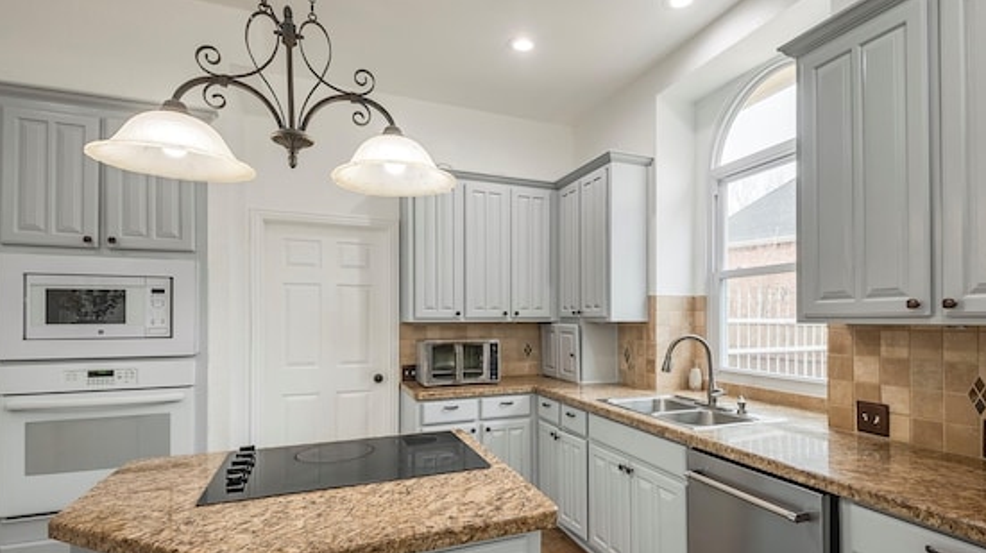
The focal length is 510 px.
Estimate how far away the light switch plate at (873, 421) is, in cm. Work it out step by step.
Endpoints: (873, 401), (873, 435)
Actual size ~ 13.2 cm
Size in the image = 435 - 401 = 34 px
Depth = focal length * actual size / size in the image = 510 * 13.2 / 34 = 198.0 cm
